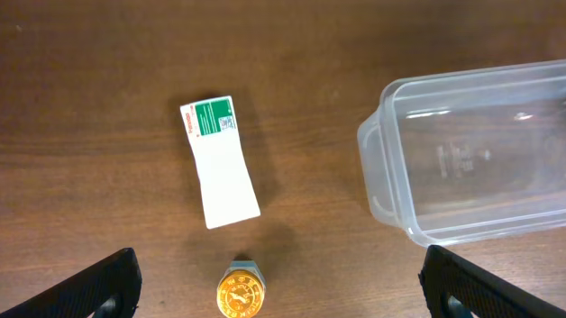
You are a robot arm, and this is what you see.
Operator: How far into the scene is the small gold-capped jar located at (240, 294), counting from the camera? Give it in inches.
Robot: 9.4
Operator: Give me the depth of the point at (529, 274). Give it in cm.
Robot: 32.1
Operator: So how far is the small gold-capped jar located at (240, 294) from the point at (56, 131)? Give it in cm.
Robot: 24.7
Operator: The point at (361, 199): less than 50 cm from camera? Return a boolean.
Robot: true
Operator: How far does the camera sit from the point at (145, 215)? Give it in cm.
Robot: 29.3
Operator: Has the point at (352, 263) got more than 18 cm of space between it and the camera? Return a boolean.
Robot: true
